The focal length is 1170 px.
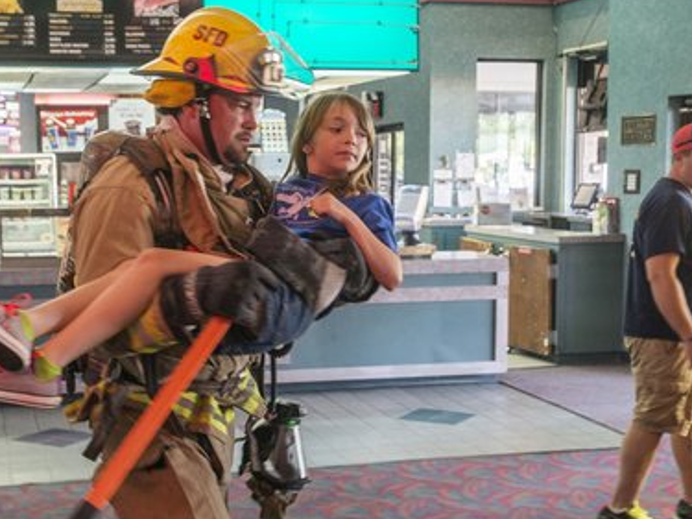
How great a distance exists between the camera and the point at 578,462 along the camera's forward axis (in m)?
6.04

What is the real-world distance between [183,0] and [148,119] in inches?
132

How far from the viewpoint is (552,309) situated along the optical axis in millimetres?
9275

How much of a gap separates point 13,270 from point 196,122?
17.1 ft

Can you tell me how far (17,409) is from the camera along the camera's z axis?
7261mm

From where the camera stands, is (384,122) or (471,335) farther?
(384,122)

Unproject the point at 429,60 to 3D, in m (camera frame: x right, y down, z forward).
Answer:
(0.85, -2.05, 12.23)

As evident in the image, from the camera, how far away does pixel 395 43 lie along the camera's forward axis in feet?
30.0

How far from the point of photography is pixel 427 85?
1234 cm

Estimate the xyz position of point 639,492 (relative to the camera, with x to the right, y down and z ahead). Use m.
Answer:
(1.30, 1.03, 5.20)

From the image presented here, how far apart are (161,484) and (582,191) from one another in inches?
361

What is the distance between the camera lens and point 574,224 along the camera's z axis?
1152 cm

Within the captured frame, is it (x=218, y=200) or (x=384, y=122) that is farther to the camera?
(x=384, y=122)

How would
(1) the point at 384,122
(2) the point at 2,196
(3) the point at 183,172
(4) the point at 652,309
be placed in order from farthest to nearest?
(1) the point at 384,122 > (2) the point at 2,196 > (4) the point at 652,309 > (3) the point at 183,172

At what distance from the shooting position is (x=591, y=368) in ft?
29.6

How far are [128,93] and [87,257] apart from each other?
9.97m

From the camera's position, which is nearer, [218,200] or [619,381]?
[218,200]

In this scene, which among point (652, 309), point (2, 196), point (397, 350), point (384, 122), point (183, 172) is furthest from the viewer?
point (384, 122)

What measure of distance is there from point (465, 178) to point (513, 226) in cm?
116

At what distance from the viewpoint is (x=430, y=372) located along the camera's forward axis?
8.06 m

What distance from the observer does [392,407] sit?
24.4ft

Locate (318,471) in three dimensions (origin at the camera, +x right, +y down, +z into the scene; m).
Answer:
(-0.14, 1.05, 5.76)

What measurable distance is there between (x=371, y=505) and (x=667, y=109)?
4.73 metres
